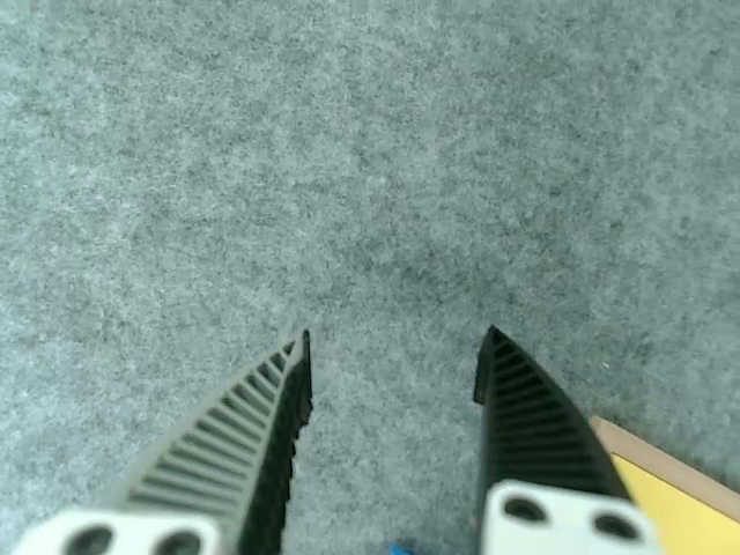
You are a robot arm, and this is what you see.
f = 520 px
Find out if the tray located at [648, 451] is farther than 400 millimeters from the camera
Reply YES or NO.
NO

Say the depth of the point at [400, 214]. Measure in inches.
~7.5 inches

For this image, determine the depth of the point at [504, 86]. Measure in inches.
~7.7 inches

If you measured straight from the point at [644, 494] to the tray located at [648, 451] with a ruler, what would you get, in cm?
~1.5 centimeters

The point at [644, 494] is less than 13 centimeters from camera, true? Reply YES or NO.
NO

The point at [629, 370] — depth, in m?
~0.199 meters

